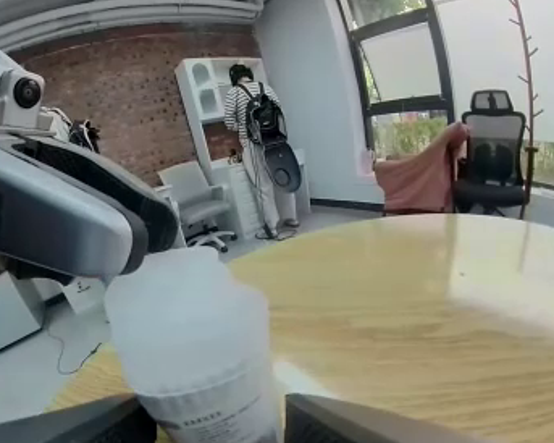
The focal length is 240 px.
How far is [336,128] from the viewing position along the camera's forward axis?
114.84 inches

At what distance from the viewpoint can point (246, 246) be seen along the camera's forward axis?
2.374m

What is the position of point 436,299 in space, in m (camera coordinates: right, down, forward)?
(0.124, 0.053, 0.170)

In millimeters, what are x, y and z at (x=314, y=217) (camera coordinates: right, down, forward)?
(435, -51, 2926)

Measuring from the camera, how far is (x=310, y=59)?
2791 mm

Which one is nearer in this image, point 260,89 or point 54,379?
point 54,379

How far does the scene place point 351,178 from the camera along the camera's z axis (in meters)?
2.983

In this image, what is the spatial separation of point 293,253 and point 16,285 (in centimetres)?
225.7

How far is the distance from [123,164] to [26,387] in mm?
2186

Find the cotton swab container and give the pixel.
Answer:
(197, 358)

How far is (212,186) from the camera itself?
2613 millimetres

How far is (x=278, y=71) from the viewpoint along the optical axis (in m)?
3.151

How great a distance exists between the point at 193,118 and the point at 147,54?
92.2cm

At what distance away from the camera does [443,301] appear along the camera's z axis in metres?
0.167

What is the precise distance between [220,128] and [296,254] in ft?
9.354

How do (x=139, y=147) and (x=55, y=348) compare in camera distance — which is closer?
(x=55, y=348)

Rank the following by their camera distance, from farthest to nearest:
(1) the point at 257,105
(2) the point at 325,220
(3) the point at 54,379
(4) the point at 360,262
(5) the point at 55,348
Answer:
(2) the point at 325,220, (1) the point at 257,105, (5) the point at 55,348, (3) the point at 54,379, (4) the point at 360,262

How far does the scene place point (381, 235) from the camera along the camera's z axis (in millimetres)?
290
